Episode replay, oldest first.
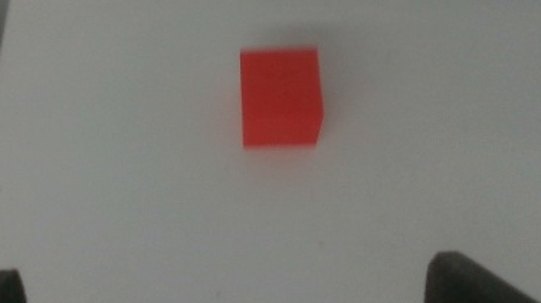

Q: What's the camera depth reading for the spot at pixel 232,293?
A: About 0.410 m
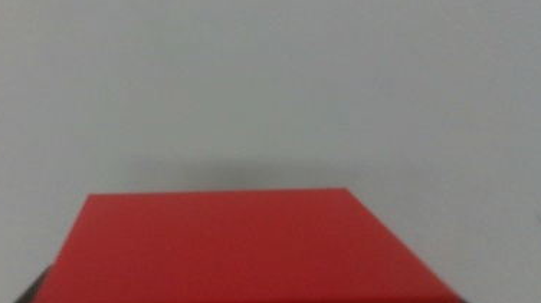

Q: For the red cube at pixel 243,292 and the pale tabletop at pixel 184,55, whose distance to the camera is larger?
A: The pale tabletop
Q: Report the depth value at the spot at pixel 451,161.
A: About 0.259 m
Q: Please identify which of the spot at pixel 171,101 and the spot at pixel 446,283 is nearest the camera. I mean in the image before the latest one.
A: The spot at pixel 446,283
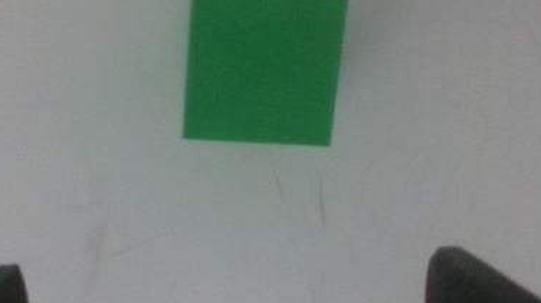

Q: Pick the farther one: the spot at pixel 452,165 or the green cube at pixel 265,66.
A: The spot at pixel 452,165
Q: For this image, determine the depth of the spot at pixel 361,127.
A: About 0.257 m
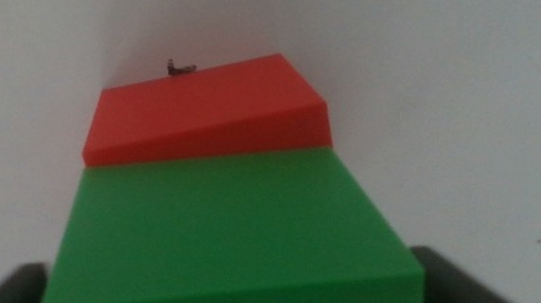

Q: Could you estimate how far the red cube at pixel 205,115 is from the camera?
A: About 0.132 m
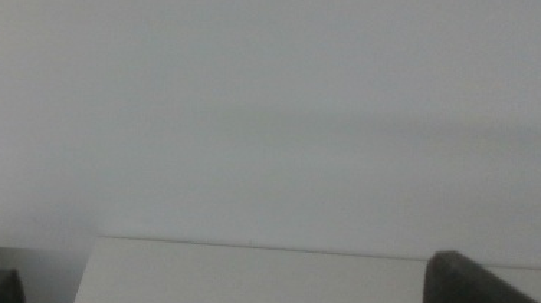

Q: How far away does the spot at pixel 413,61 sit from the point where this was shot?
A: About 0.522 m
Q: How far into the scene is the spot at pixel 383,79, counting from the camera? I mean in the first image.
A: About 0.474 m
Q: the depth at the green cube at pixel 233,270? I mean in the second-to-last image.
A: About 0.092 m
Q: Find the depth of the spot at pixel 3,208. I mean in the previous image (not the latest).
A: About 0.170 m
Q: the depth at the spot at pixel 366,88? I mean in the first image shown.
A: About 0.471 m
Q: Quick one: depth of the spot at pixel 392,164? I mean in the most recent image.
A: About 0.594 m
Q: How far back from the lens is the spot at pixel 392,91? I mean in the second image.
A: About 0.256 m
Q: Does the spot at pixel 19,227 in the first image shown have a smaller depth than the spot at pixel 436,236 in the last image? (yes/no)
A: Yes
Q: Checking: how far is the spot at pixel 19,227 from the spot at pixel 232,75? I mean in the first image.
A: About 0.184 m
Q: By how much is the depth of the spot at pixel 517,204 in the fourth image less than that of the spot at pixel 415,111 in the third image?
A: 0.065 m
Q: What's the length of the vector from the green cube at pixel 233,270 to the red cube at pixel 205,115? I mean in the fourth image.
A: About 0.048 m
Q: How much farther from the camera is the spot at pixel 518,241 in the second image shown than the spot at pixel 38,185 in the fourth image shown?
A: 0.095 m
